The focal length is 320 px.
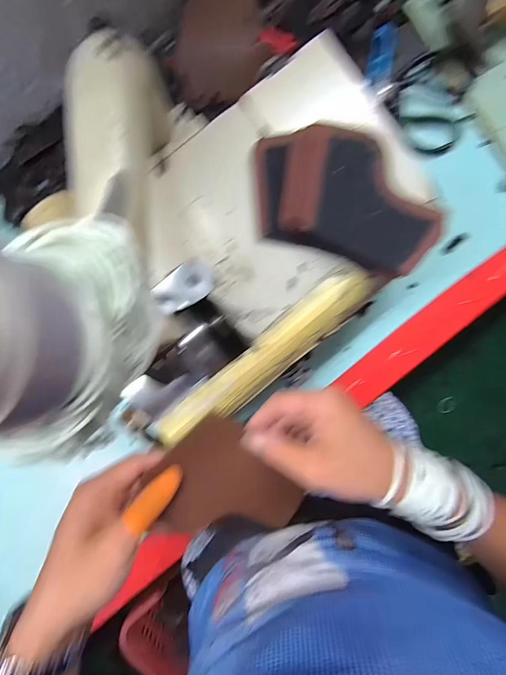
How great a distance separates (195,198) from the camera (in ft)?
0.94

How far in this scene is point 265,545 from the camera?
0.29m

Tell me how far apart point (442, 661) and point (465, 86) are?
58.3cm

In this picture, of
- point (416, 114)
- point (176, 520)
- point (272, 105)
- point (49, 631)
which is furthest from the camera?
point (416, 114)

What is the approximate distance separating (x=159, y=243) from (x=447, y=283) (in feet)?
1.30

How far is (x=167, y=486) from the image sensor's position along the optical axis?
9.53 inches

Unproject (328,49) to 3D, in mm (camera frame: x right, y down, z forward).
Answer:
(67, -253, 281)

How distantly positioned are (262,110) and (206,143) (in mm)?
56

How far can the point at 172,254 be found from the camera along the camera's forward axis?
286mm

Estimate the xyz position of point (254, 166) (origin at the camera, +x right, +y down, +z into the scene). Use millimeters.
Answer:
(2, -151, 281)

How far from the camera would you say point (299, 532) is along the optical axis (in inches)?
11.46

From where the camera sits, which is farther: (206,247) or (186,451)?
(206,247)

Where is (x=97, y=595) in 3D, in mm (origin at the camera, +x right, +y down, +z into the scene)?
(-100, 166, 205)

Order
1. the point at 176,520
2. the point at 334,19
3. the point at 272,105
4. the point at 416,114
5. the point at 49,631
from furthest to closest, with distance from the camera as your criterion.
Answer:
the point at 416,114, the point at 334,19, the point at 272,105, the point at 176,520, the point at 49,631

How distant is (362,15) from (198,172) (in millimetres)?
238

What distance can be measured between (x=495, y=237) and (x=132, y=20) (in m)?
0.53

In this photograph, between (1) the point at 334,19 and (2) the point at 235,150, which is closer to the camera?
(2) the point at 235,150

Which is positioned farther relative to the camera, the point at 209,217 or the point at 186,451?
the point at 209,217

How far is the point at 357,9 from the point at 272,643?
0.54m

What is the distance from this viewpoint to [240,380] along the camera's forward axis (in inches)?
11.76

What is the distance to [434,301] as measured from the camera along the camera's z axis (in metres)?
0.45

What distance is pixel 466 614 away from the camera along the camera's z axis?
0.680 ft

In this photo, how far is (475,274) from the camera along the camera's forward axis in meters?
0.45
